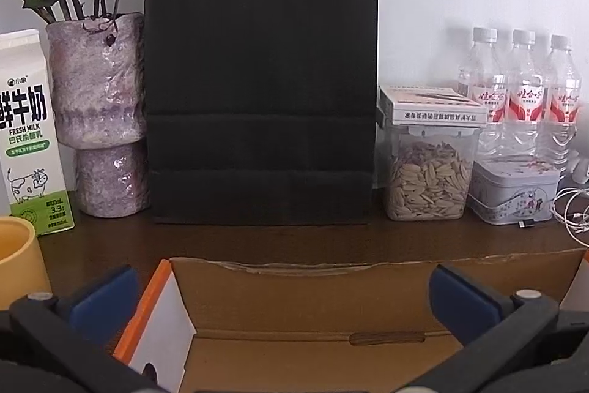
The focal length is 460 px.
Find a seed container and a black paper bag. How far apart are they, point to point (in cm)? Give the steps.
Seed container: at (428, 168), depth: about 49.6 cm
Black paper bag: at (260, 77), depth: about 47.8 cm
Gap in the image plane: about 21.0 cm
Depth gap = 49.6 - 47.8 = 1.8 cm
Distance = sqrt(gap in the image plane^2 + depth gap^2) = sqrt(21.0^2 + 1.8^2) = 21.1 cm
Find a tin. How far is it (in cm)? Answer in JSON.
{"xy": [514, 190], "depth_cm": 48.7}
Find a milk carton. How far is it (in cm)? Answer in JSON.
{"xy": [24, 131], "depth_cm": 43.7}
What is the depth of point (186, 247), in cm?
47.1
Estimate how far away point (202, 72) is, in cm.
47.9
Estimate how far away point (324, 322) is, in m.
0.321
